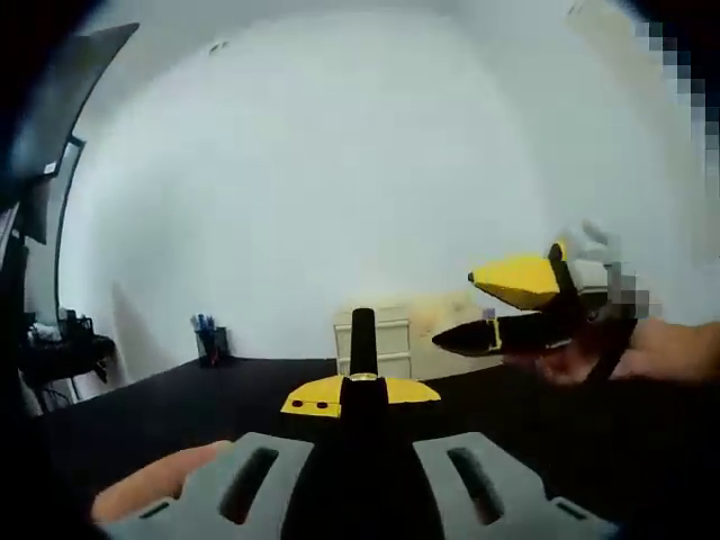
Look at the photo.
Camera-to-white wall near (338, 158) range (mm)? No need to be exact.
631 mm
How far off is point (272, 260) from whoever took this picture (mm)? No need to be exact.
616 mm
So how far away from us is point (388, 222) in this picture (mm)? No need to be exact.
623 mm
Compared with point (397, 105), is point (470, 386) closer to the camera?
Yes
